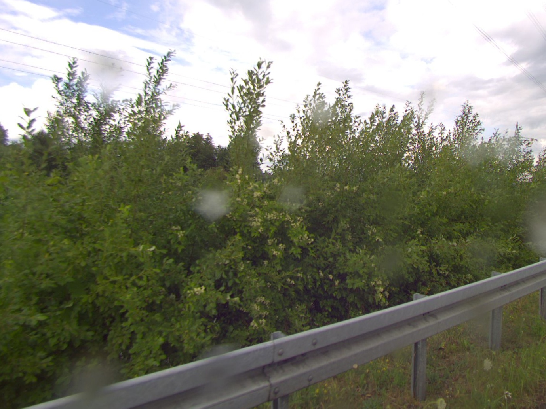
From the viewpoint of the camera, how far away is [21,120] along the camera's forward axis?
327 cm

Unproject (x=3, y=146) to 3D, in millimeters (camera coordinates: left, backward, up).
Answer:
(3932, -6158, 830)

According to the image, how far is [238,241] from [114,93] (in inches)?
150

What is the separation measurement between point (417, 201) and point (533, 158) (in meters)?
5.34

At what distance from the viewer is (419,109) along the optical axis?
785 cm

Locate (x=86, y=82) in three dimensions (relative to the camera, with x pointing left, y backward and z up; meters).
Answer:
(3.05, -6.75, 1.94)

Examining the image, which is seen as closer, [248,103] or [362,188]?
[248,103]

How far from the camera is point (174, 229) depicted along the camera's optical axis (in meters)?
4.16

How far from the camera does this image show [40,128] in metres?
3.41

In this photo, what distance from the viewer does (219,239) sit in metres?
4.39

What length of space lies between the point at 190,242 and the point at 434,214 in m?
3.71

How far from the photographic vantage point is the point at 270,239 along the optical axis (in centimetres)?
448

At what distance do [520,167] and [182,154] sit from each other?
8.16 metres

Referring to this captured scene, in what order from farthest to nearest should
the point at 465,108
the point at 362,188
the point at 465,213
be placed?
1. the point at 465,108
2. the point at 465,213
3. the point at 362,188

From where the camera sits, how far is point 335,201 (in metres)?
5.03

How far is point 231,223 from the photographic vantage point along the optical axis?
4.40 m

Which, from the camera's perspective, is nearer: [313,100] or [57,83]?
[313,100]

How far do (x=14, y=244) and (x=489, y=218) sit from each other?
763cm

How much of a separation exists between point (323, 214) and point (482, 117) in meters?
6.39

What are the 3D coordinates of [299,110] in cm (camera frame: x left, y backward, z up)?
(-57, -803, 187)

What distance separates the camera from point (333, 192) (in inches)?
192

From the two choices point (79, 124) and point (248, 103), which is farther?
point (79, 124)

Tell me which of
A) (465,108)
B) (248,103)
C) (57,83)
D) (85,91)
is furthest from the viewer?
(465,108)
